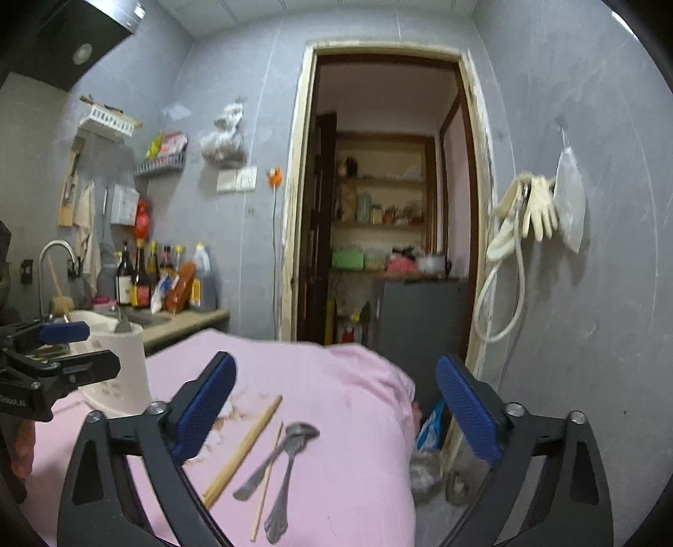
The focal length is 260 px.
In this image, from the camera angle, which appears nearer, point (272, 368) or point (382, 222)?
point (272, 368)

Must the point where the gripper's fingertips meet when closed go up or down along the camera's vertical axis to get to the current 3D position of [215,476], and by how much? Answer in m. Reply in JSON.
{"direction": "down", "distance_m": 0.161}

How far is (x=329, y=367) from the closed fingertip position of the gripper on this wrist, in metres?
0.357

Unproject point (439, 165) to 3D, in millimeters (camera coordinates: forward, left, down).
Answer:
(1870, -874, -952)

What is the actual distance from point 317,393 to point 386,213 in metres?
1.933

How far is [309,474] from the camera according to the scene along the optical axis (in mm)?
207

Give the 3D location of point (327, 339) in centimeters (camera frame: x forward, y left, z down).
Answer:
(186.2, 4.8, 43.0)

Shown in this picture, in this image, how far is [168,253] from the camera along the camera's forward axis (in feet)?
2.980

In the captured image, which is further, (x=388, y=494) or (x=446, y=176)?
(x=446, y=176)

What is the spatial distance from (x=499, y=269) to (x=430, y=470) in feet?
2.867

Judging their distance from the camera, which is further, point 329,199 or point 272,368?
point 329,199

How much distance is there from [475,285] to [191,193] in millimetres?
1193

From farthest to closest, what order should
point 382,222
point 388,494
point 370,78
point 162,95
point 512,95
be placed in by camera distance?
point 382,222, point 370,78, point 162,95, point 512,95, point 388,494

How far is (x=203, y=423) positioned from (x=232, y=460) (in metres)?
0.216

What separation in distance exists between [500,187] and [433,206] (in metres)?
1.222

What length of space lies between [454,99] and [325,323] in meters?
1.882

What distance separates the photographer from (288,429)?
0.279m

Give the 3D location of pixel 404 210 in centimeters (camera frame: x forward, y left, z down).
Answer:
(209.3, -59.5, -59.8)

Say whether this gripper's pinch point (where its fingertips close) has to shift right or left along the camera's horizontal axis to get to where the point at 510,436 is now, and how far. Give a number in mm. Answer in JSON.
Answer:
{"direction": "right", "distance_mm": 50}

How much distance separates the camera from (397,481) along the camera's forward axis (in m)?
0.197

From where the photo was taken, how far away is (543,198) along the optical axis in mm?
500

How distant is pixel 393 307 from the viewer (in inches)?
47.12

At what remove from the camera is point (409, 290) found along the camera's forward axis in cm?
118.7

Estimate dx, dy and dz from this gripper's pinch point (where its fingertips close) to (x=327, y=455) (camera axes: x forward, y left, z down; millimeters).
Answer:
(112, 9, 157)

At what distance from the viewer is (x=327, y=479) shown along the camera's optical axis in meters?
0.201

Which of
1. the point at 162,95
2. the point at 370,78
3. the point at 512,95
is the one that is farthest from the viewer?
the point at 370,78

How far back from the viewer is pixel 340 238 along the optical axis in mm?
2182
